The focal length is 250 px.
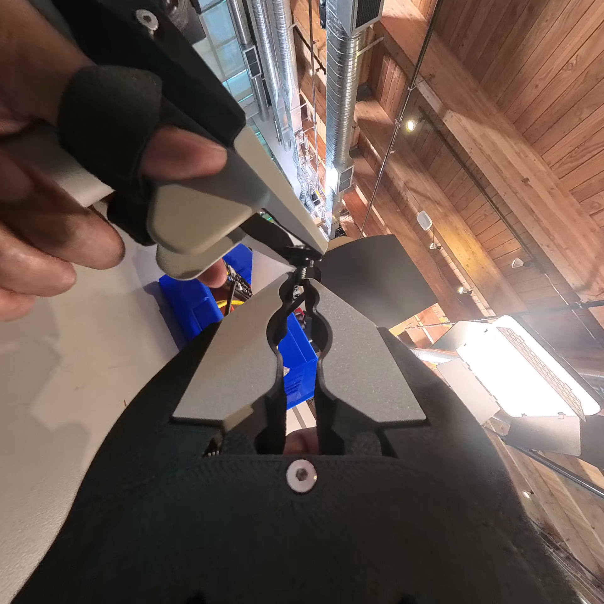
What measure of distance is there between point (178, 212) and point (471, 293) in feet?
15.65

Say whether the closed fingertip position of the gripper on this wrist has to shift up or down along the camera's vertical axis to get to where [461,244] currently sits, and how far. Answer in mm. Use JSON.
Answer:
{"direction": "up", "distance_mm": 757}

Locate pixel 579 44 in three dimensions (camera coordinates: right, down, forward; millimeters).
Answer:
(1851, -1717, 1690)

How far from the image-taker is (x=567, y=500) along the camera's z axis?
395.7 centimetres

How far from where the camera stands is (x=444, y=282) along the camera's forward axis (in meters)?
4.51

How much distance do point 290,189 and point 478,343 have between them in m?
0.70

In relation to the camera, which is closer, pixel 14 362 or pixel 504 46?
pixel 14 362

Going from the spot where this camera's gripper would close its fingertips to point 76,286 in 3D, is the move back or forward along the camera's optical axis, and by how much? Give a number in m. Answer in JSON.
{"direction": "forward", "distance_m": 0.029}

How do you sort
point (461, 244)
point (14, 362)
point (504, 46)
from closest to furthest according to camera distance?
1. point (14, 362)
2. point (504, 46)
3. point (461, 244)

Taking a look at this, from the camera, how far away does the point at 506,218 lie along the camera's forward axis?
9.371ft

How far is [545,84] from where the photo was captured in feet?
6.40

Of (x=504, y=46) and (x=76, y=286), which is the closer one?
(x=76, y=286)

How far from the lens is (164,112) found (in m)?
0.09

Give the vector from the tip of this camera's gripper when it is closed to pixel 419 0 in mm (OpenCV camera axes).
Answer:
(1166, -2973, 2360)

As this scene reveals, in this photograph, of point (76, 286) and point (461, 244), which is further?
point (461, 244)

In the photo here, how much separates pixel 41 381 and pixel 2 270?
0.259 ft

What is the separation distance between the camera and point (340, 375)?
76 mm

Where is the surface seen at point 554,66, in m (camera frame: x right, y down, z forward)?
(1.847, -1.720, 1.854)

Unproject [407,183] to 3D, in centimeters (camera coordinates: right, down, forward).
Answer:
(150.2, -168.1, 360.5)

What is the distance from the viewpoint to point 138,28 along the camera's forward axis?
76 millimetres

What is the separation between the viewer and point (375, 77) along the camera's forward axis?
11.770ft

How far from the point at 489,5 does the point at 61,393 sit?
3.47 metres

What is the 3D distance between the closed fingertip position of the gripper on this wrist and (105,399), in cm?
14.2

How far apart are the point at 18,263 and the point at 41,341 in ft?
0.27

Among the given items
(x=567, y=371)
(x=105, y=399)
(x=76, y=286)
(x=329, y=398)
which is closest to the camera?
(x=329, y=398)

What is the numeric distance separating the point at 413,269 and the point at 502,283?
10.804 feet

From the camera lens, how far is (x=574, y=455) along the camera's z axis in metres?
0.43
